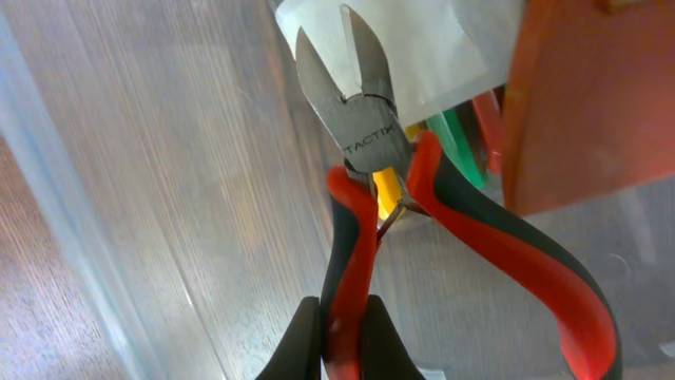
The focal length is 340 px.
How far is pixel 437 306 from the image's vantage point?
160 millimetres

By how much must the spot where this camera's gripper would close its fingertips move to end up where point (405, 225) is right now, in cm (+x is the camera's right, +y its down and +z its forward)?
(3.2, -1.9, 5.8)

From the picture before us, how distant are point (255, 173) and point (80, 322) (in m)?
0.145

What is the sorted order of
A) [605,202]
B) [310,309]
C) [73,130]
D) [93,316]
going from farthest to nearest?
[93,316]
[73,130]
[605,202]
[310,309]

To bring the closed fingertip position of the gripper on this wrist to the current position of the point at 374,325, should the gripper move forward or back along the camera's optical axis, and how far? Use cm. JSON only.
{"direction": "back", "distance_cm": 2.1}

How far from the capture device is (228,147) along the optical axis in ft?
0.511

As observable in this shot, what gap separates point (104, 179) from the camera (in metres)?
0.170

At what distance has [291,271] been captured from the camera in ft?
0.547

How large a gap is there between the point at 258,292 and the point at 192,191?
0.060 metres

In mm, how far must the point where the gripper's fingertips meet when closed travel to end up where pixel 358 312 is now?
15

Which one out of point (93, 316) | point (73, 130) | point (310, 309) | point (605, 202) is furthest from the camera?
point (93, 316)

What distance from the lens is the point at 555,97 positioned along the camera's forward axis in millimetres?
108

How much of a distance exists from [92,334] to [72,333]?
14mm

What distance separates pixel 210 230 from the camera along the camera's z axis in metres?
0.168

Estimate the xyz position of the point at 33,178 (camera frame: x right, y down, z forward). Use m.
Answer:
(-0.157, -0.005, 0.176)

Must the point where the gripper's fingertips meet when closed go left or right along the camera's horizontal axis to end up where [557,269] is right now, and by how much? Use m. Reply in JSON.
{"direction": "right", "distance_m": 0.057}

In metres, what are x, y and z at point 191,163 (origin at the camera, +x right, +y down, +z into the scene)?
(-0.067, -0.012, 0.160)

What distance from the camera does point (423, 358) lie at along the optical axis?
6.62 inches

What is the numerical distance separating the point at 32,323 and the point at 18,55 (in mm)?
153

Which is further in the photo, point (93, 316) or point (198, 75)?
point (93, 316)

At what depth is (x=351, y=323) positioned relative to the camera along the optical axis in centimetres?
8.3

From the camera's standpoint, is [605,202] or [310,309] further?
[605,202]

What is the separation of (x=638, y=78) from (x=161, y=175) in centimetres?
19.0

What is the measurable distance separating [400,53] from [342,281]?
0.068 meters

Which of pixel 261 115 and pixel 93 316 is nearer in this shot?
pixel 261 115

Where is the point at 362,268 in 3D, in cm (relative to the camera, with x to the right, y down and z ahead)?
(0.7, 1.9, 8.2)

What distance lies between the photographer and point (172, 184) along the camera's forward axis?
165 millimetres
